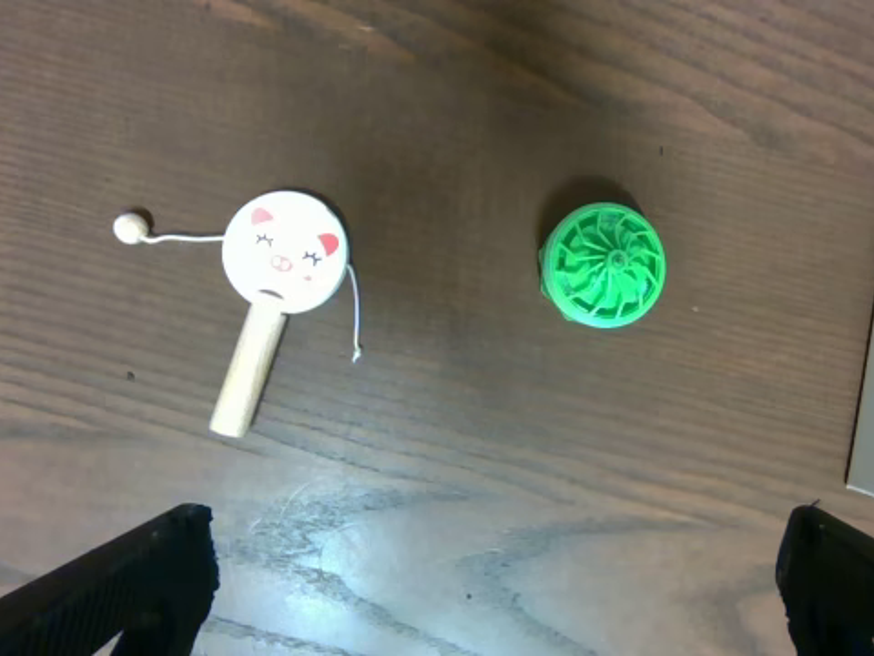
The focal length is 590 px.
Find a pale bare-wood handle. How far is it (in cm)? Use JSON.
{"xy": [263, 325], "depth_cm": 24.0}
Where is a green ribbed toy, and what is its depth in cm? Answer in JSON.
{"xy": [603, 257], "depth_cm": 24.0}
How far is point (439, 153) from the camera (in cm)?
26.0
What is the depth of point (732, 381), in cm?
27.8
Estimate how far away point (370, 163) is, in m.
0.26
